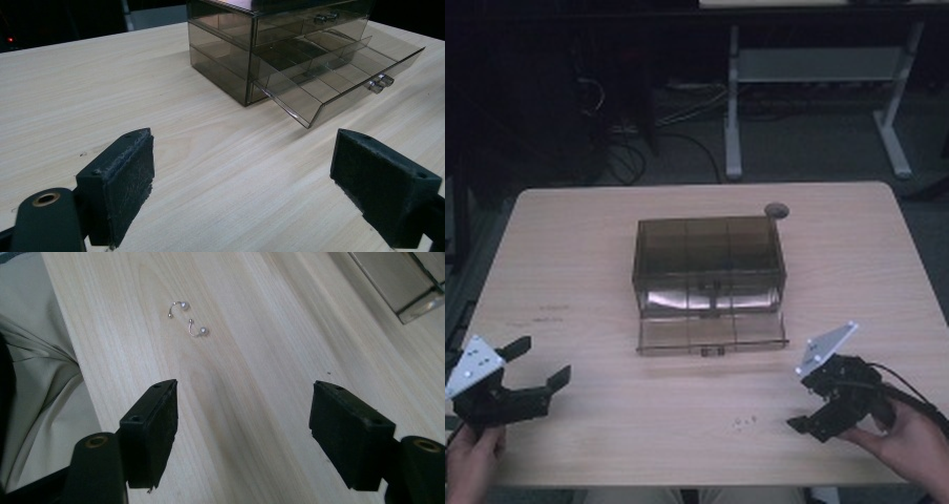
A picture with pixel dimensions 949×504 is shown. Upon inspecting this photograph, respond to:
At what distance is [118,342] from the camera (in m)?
0.16

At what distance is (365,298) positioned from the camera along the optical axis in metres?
0.16

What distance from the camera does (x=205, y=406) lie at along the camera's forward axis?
0.486 ft

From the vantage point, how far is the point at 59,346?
0.27 m

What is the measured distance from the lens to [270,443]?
0.14 m

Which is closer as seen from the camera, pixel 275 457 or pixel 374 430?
pixel 374 430

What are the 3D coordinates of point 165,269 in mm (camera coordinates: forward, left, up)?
(170, 42, 81)

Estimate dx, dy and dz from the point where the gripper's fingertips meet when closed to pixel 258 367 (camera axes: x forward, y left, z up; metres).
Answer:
(0.039, -0.015, 0.013)

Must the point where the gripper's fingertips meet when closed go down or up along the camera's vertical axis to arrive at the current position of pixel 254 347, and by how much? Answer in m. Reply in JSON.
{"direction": "up", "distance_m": 0.027}

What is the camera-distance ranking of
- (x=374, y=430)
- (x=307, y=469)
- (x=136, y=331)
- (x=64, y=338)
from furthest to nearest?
(x=64, y=338), (x=136, y=331), (x=307, y=469), (x=374, y=430)

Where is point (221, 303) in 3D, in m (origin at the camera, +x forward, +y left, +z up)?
(0.162, 0.000, 0.053)

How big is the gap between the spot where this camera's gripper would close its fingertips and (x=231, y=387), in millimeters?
37

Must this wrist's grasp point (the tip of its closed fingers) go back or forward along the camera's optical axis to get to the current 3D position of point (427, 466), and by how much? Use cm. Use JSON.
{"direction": "back", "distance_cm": 5.7}

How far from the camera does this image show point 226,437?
0.14 meters

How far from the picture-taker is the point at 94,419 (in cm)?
24.3

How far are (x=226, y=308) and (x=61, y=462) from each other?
0.719ft

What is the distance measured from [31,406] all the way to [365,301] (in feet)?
1.09

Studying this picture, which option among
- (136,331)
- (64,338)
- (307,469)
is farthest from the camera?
(64,338)

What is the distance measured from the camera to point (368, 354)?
14.8cm

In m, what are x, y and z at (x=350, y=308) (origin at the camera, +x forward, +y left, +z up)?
(0.155, -0.087, 0.047)

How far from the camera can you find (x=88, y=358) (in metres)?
0.16

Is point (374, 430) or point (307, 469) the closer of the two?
point (374, 430)

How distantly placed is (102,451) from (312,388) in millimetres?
125

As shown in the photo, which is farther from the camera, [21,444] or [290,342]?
[21,444]

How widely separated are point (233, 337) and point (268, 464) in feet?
0.28

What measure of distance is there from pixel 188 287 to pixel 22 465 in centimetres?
24.3

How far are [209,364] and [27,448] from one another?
223 millimetres
